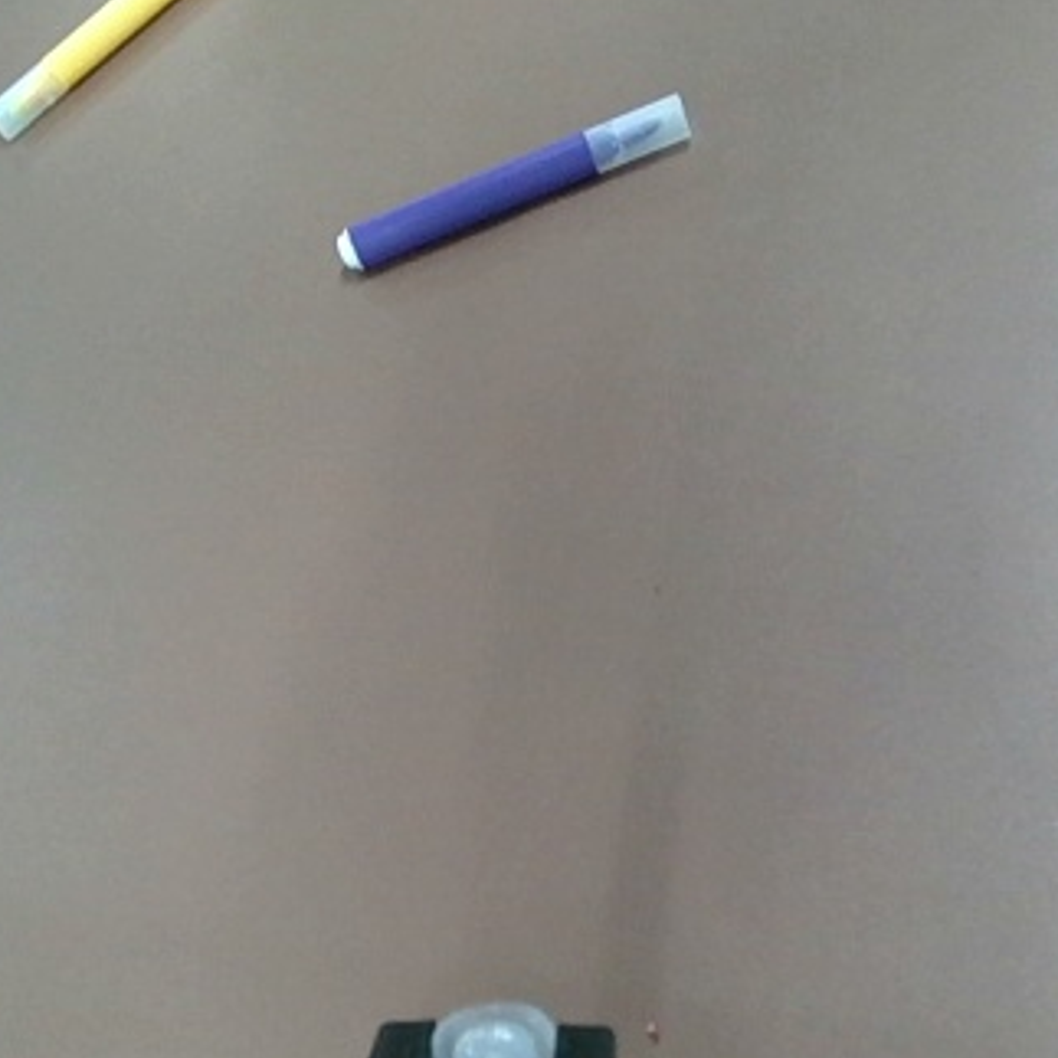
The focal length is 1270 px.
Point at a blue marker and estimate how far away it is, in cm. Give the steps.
Location: (620, 142)
Edges: (343, 256), (682, 115)
Size in pixels = √((682 - 343)² + (256 - 115)²) = 367 px
Actual size ≈ 12.9 cm
Depth = focal length · actual size / size in pixels = 1270 · 12.9 / 367 = 44.6 cm
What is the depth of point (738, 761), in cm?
33.6
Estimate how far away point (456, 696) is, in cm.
37.0
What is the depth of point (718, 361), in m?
0.396
